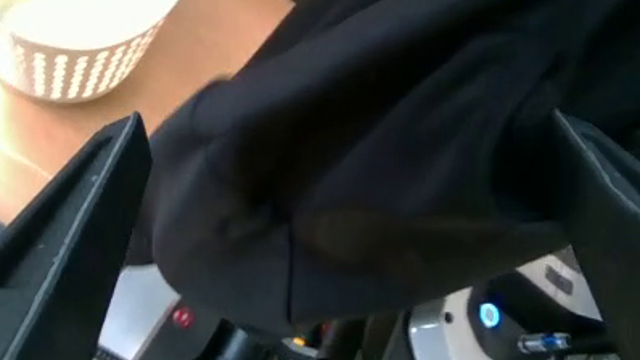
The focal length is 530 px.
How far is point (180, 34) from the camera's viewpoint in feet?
4.35

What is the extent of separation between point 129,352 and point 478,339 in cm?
65.2

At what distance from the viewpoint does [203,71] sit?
132.2 cm

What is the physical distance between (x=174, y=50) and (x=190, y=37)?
2.51 inches

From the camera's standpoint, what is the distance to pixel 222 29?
4.570 feet

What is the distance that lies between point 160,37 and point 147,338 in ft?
2.50

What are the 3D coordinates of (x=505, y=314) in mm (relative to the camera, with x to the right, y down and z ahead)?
(138, 100, 398)

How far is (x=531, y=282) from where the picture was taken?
0.40m

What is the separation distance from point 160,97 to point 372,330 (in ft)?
3.34

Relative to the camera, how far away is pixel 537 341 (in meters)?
0.39

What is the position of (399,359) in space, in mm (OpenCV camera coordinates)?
(52, 116, 348)

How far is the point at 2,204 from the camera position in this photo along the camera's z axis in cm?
101.8

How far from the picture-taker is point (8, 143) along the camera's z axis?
1.05 metres

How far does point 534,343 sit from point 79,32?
1148mm

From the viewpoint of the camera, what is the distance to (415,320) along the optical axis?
0.35 meters

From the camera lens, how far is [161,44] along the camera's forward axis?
4.222ft

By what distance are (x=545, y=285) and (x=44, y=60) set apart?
866mm

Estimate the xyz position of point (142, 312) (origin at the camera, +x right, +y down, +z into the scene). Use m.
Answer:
(-0.295, 0.219, 0.870)
